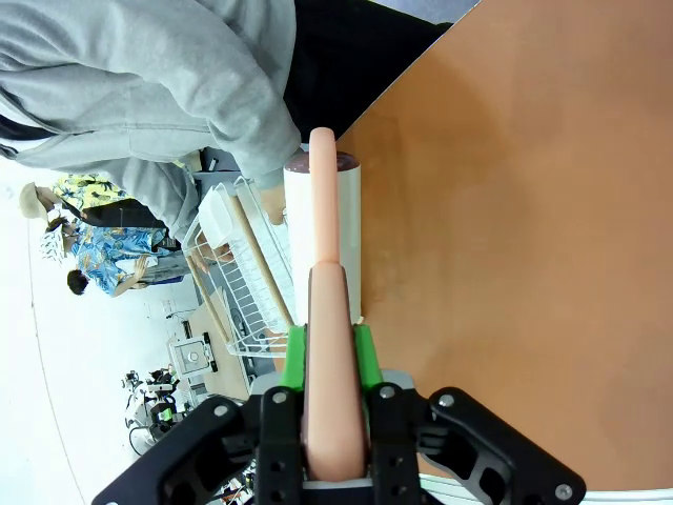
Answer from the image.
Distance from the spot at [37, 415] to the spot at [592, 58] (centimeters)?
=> 494 cm.
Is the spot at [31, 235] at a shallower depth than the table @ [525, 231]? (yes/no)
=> No.
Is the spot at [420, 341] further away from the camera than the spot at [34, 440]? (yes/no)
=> No.
